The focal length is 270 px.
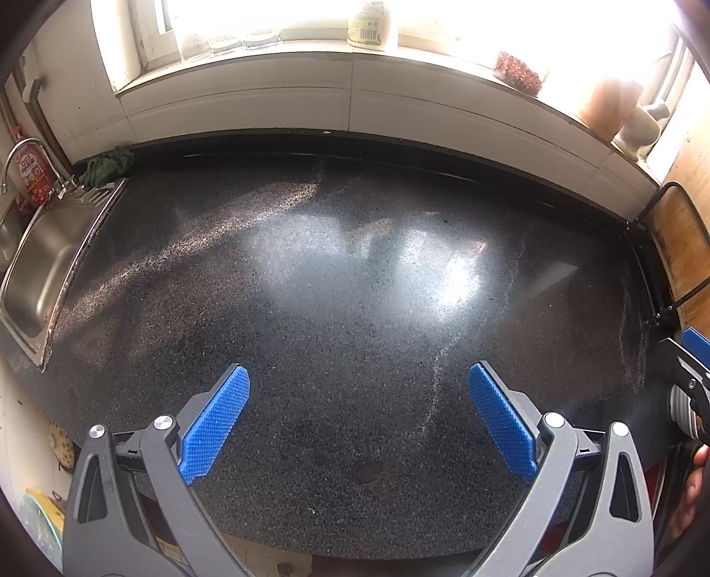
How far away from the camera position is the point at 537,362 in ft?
0.864

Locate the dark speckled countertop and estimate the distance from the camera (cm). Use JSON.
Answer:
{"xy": [337, 275], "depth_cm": 29.8}

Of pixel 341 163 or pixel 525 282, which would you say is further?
pixel 341 163

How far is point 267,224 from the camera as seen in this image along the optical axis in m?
0.324

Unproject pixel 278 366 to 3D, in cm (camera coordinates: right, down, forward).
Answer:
(-7.4, 7.5, 24.8)

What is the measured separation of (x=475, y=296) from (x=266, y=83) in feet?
1.328

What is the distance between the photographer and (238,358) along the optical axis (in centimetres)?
24.7

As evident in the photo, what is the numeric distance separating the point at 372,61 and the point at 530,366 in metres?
0.425

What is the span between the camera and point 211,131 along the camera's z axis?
0.366 metres

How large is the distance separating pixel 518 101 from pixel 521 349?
0.336m

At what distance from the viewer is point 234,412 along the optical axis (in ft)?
0.310

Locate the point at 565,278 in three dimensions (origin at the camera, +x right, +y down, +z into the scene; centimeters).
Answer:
(31.7, -1.4, 32.4)

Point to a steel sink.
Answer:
(41, 262)

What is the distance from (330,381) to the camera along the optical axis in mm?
245

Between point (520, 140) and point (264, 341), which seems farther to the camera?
point (520, 140)

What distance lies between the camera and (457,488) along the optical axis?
19.9 cm

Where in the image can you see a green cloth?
(109,165)

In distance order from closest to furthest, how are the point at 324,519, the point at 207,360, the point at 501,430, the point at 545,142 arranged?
the point at 501,430 → the point at 324,519 → the point at 207,360 → the point at 545,142

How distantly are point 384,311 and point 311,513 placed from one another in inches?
8.56

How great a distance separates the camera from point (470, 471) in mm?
208
